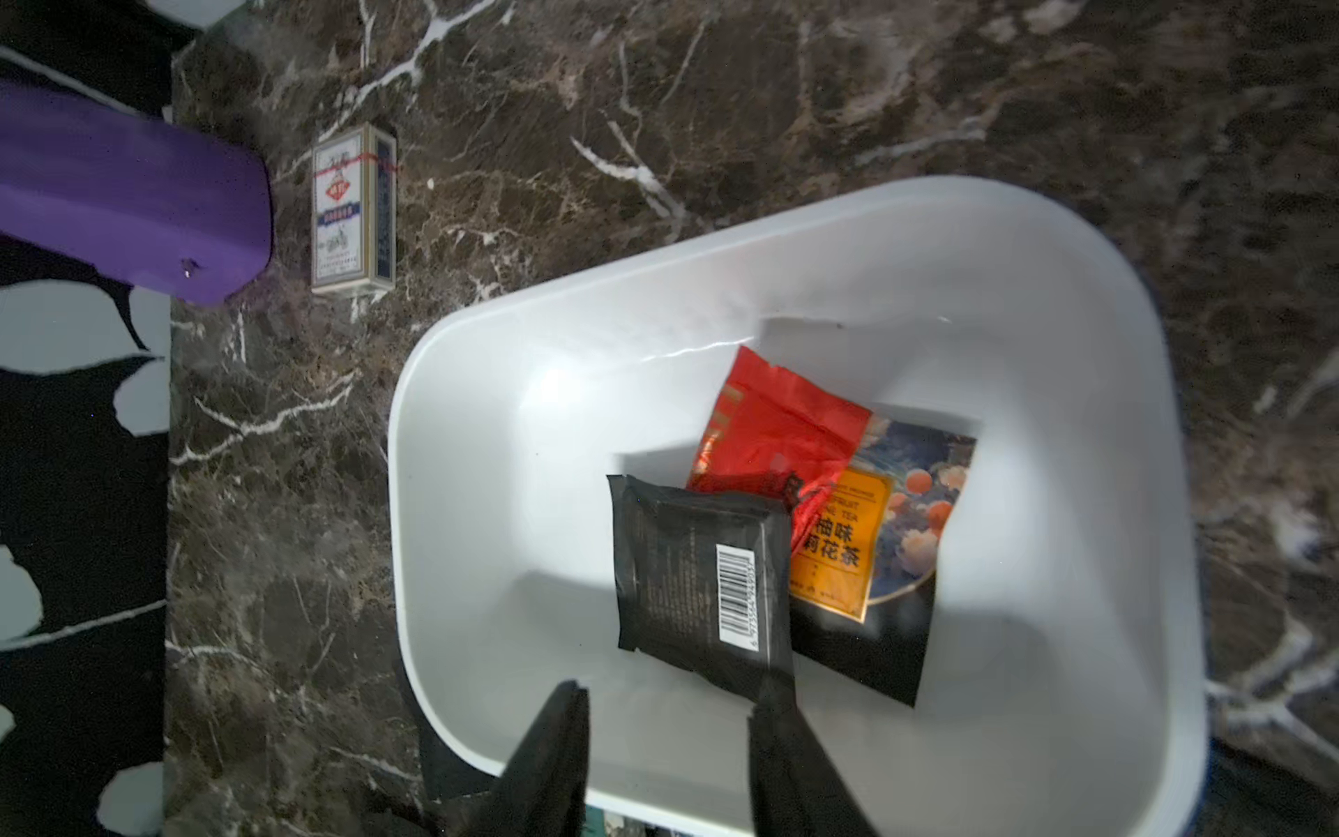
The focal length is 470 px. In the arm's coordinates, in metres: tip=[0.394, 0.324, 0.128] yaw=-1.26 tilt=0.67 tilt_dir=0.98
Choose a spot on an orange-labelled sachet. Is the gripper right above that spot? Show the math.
Orange-labelled sachet: at (841, 552)
Spot straight below the gripper: (761, 593)
Error right in the image ≈ 0.024 m
Error up in the image ≈ 0.013 m
Image right, in the arm's axes = (cos(yaw), sin(yaw)) = (cos(-1.26), sin(-1.26)) = (0.306, -0.952)
Image up, in the arm's axes = (-sin(yaw), cos(yaw)) = (0.952, 0.306)
Move = error right * image right + error up * image up = 0.024 * (0.306, -0.952) + 0.013 * (0.952, 0.306) = (0.020, -0.019) m
Goal = tip + move = (0.394, 0.324) + (0.020, -0.019) = (0.414, 0.305) m
Length of the move = sqrt(0.020^2 + (-0.019)^2) = 0.028 m
Lined up (within 0.02 m)? 0.028 >= 0.02, so no
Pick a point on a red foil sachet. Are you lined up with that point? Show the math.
Red foil sachet: at (775, 427)
Spot straight below the gripper: (761, 593)
Error right in the image ≈ 0.004 m
Error up in the image ≈ 0.054 m
Image right, in the arm's axes = (cos(yaw), sin(yaw)) = (cos(-1.26), sin(-1.26)) = (0.306, -0.952)
Image up, in the arm's axes = (-sin(yaw), cos(yaw)) = (0.952, 0.306)
Move = error right * image right + error up * image up = 0.004 * (0.306, -0.952) + 0.054 * (0.952, 0.306) = (0.053, 0.013) m
Goal = tip + move = (0.394, 0.324) + (0.053, 0.013) = (0.447, 0.337) m
Length of the move = sqrt(0.053^2 + 0.013^2) = 0.055 m
Lined up (within 0.02 m)? 0.055 >= 0.02, so no
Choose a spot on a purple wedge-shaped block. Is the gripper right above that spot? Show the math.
Purple wedge-shaped block: at (131, 203)
Spot straight below the gripper: (761, 593)
Error right in the image ≈ -0.385 m
Error up in the image ≈ 0.189 m
Image right, in the arm's axes = (cos(yaw), sin(yaw)) = (cos(-1.26), sin(-1.26)) = (0.306, -0.952)
Image up, in the arm's axes = (-sin(yaw), cos(yaw)) = (0.952, 0.306)
Move = error right * image right + error up * image up = -0.385 * (0.306, -0.952) + 0.189 * (0.952, 0.306) = (0.062, 0.424) m
Goal = tip + move = (0.394, 0.324) + (0.062, 0.424) = (0.456, 0.748) m
Length of the move = sqrt(0.062^2 + 0.424^2) = 0.429 m
Lined up (within 0.02 m)? 0.429 >= 0.02, so no
